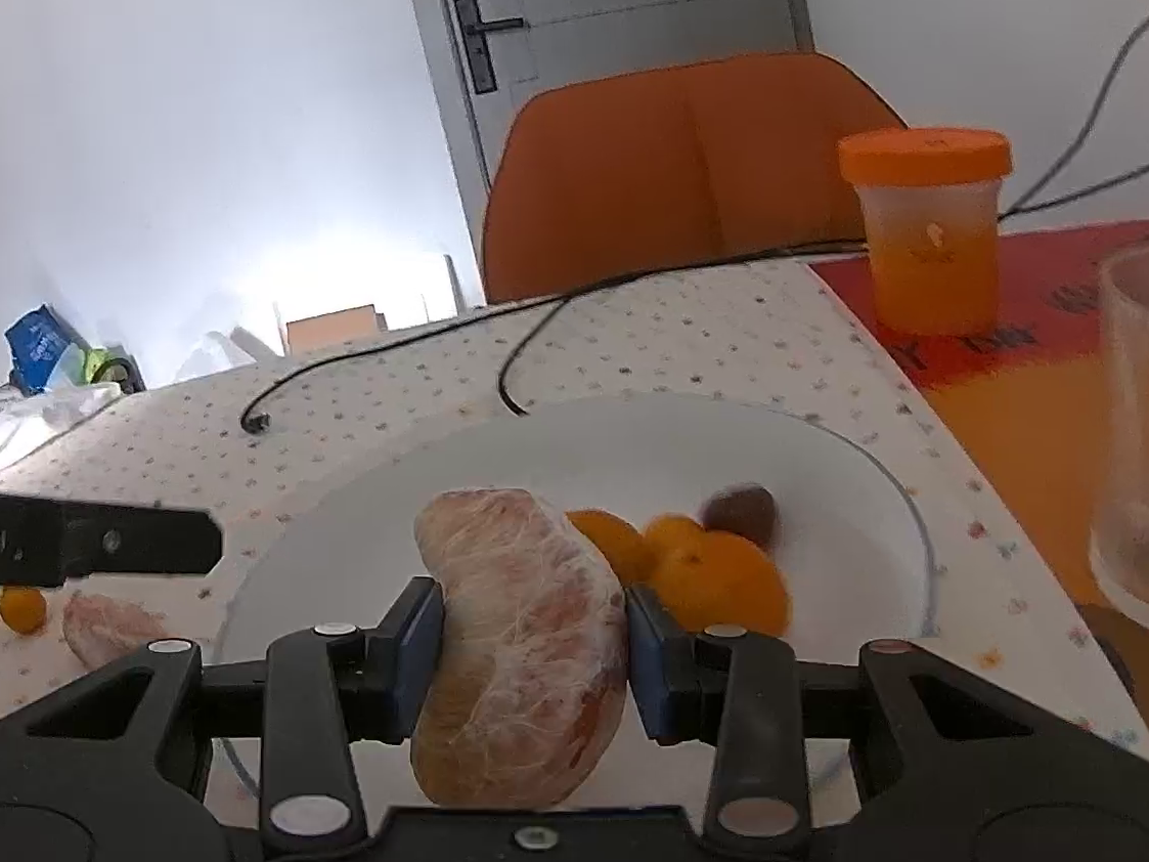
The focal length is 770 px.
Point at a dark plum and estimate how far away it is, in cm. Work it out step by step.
Position in the image: (739, 509)
Opposite edges: (709, 498), (777, 524)
Size in pixels = sqrt((777 - 709)**2 + (524 - 498)**2) = 73 px
True size ~ 2.3 cm
Depth = focal length * true size / size in pixels = 770 * 2.3 / 73 = 24.3 cm
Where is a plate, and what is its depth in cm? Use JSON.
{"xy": [841, 494], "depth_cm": 21.8}
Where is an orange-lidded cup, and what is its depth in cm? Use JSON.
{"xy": [930, 228], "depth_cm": 35.2}
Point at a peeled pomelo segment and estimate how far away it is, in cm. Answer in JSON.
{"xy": [520, 639], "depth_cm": 12.0}
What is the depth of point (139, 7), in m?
1.50
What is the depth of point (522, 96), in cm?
161.2
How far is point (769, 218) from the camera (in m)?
0.74
